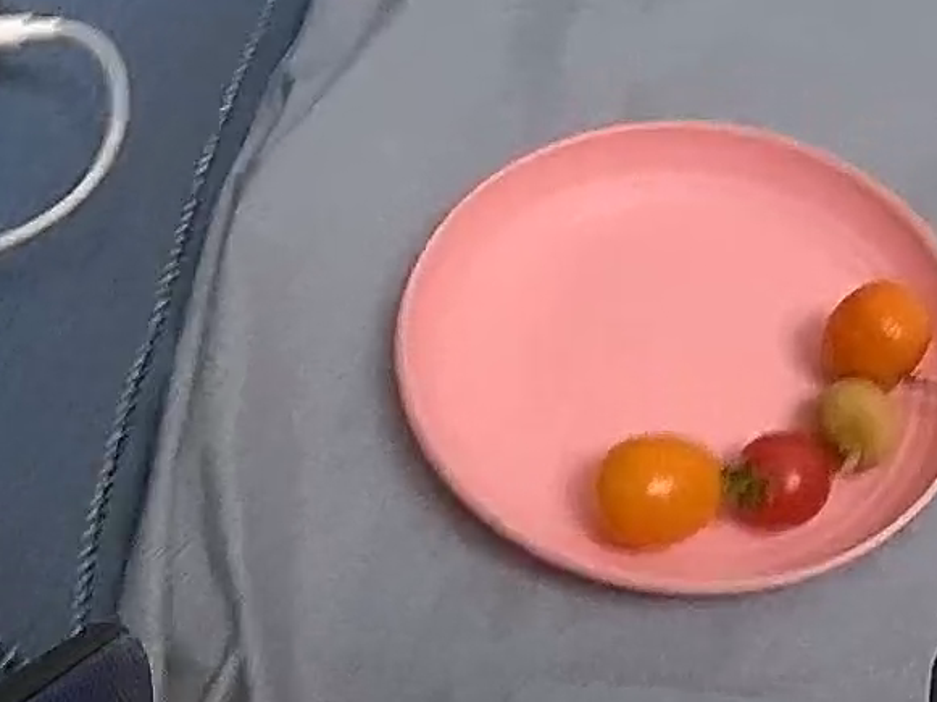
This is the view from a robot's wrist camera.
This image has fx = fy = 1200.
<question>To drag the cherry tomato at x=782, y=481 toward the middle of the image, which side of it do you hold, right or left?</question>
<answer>left</answer>
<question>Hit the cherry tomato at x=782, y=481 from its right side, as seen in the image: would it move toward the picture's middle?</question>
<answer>yes</answer>
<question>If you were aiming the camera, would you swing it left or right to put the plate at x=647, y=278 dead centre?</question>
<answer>right</answer>
